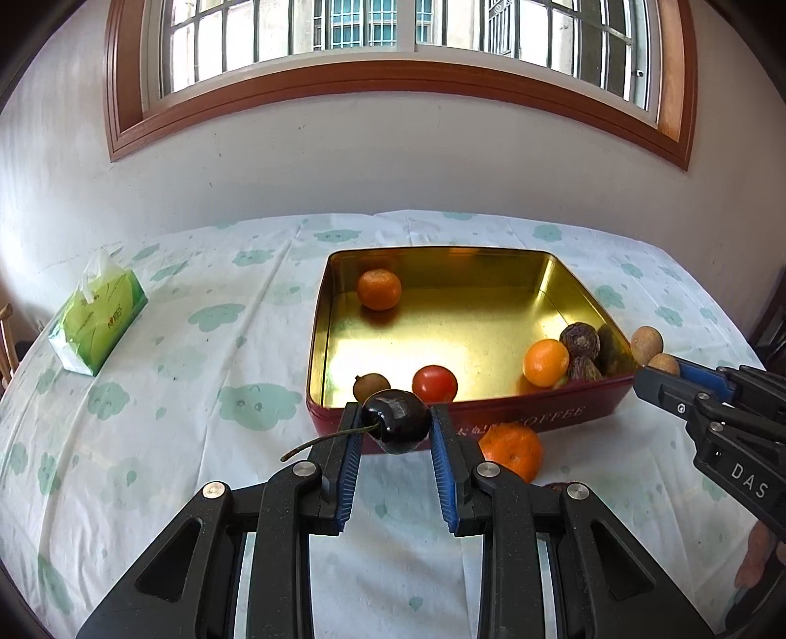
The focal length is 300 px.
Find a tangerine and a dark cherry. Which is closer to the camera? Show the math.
Tangerine: pixel (378, 287), depth ≈ 27.0 cm
Dark cherry: pixel (402, 418), depth ≈ 10.8 cm
Depths: 10.8 < 27.0
Answer: dark cherry
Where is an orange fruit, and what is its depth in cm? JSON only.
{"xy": [514, 447], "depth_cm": 14.8}
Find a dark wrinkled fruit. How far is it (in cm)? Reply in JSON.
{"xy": [579, 338], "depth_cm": 22.4}
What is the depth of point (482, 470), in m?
0.074
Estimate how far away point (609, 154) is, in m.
0.473
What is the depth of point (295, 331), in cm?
26.6
